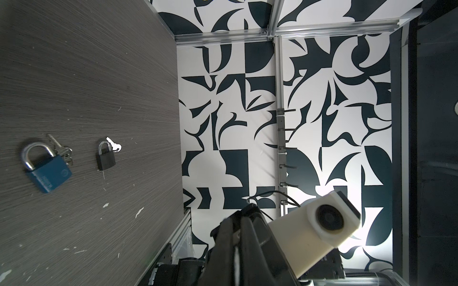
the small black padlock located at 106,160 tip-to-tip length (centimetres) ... 5.2
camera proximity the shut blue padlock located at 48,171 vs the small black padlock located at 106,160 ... shut blue padlock
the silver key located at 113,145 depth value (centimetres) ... 33.8
